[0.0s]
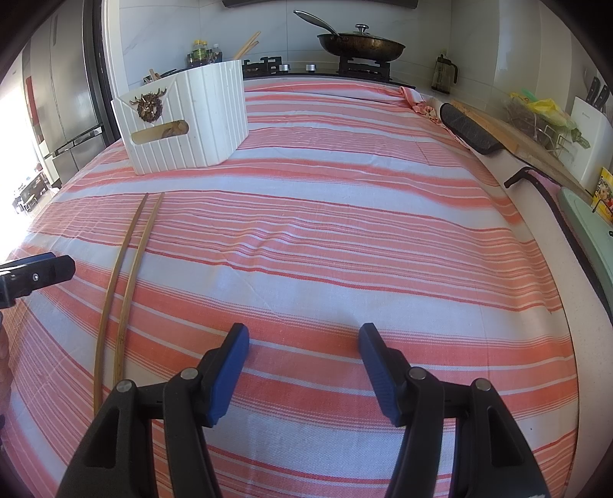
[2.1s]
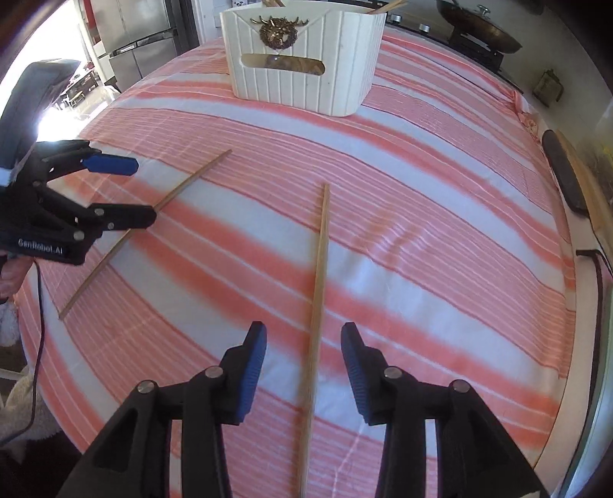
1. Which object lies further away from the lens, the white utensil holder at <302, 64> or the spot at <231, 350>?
The white utensil holder at <302, 64> is further.
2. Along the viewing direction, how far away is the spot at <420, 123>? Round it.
The camera is 9 inches from the spot at <420, 123>.
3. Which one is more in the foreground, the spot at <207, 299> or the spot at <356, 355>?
The spot at <356, 355> is closest.
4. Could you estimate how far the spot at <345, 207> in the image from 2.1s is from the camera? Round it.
Depth: 7 inches.
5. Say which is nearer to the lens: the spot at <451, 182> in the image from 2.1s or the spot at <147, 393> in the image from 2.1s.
The nearer one is the spot at <147, 393> in the image from 2.1s.
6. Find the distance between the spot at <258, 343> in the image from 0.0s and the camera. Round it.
That's 5 inches.
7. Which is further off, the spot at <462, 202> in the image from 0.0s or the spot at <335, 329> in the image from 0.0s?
The spot at <462, 202> in the image from 0.0s is further.
